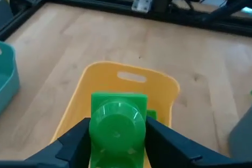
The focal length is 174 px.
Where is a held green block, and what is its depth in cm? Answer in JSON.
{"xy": [116, 126], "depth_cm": 8.3}
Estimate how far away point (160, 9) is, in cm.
51.0
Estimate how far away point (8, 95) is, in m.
0.298
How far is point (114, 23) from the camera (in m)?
0.499
